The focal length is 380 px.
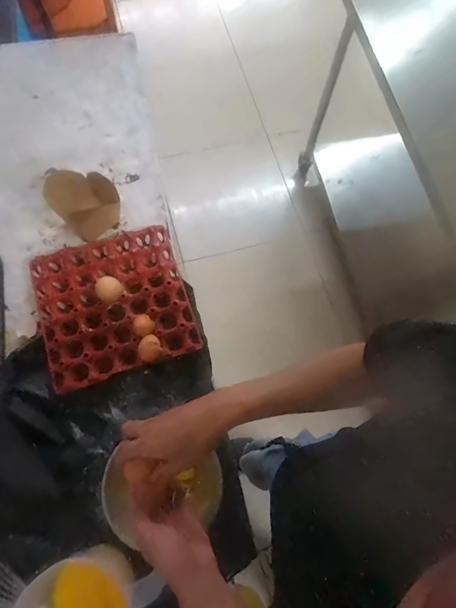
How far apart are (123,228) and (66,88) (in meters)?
0.45

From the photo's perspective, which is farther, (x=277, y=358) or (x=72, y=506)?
(x=277, y=358)

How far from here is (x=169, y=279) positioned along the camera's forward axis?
0.77 meters

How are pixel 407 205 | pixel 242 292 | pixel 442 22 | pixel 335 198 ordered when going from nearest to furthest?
1. pixel 442 22
2. pixel 407 205
3. pixel 335 198
4. pixel 242 292

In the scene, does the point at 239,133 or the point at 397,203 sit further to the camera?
the point at 239,133

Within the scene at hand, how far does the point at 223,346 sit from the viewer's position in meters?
2.07

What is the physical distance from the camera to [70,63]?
100.4 centimetres

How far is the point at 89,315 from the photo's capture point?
29.59 inches

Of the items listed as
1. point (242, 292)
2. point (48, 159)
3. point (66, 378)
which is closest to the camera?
point (66, 378)

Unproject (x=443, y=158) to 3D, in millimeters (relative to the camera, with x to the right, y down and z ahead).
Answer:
(681, -462, 1194)

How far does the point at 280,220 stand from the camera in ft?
6.28

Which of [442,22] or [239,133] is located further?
[239,133]

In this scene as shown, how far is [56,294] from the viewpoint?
2.518 feet

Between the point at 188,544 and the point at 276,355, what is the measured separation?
1.61 metres

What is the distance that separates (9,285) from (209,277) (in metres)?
1.28

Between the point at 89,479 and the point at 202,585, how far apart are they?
1.045ft

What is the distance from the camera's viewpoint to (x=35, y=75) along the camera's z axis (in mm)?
976

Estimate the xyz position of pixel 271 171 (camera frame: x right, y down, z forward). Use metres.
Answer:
(0.213, -0.643, 1.831)

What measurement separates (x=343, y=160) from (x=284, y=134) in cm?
38.4

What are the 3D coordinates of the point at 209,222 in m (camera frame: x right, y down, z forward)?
(-0.094, -0.422, 1.946)

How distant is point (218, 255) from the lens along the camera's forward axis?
2.00m

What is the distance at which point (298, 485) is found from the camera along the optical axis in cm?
63.6

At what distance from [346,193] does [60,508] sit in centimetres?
160.5
